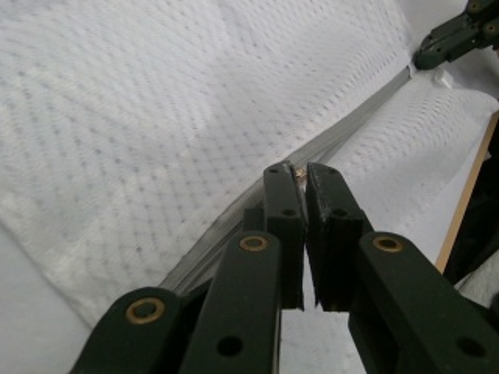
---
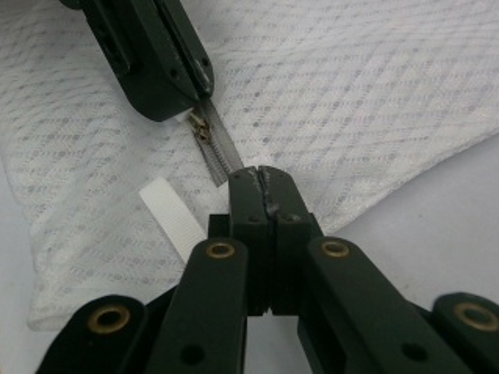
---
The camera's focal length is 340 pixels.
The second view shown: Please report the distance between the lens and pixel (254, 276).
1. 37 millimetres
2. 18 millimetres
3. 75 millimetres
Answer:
3
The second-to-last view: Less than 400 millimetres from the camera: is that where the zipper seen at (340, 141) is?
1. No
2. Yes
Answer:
2
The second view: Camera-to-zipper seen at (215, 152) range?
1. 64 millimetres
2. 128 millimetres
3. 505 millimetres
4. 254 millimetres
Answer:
2
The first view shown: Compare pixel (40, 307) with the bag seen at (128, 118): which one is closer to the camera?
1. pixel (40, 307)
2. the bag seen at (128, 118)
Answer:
1
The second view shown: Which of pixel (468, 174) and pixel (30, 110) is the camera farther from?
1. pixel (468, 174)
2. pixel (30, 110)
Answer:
2
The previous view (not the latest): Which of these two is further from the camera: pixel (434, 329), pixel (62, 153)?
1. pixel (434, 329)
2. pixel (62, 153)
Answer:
2
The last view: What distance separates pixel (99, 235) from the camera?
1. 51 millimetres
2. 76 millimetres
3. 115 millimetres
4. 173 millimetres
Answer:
3
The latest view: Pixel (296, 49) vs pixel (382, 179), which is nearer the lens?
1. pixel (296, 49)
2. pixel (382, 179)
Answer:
2
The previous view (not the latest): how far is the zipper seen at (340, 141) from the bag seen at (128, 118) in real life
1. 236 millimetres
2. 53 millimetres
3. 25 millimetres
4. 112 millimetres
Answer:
4
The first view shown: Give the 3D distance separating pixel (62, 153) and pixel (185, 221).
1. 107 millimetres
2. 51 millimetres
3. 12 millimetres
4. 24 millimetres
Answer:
2
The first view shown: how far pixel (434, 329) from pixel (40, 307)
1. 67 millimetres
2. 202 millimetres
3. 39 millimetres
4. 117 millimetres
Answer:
4
